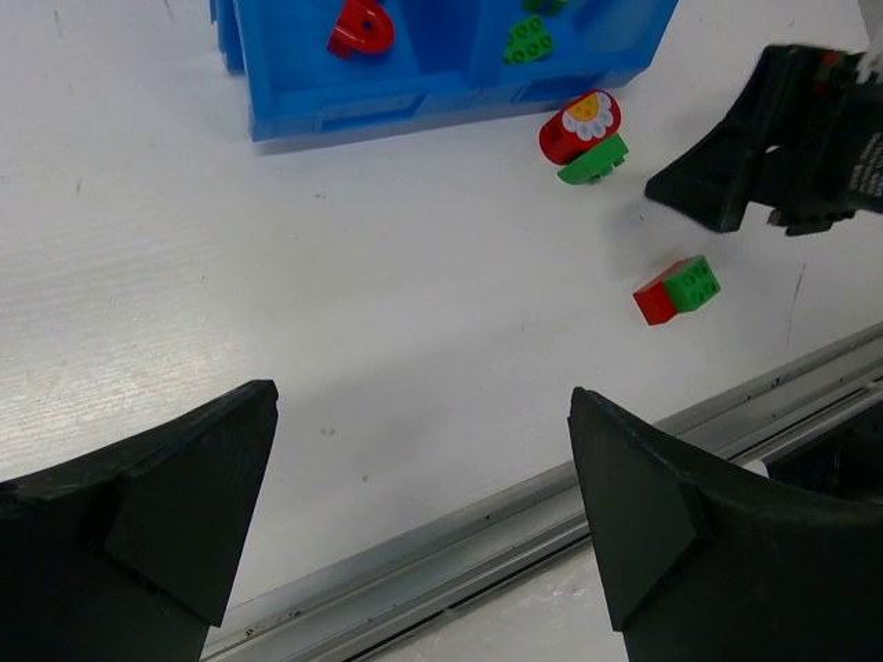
[request] I need the distance from the fingertips to the small green brick at (529, 44). I need it in m. Digits only.
[reply] 0.378
[request] How much space is there between your fingertips and the blue tray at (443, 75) in m? Digits only.
[reply] 0.275
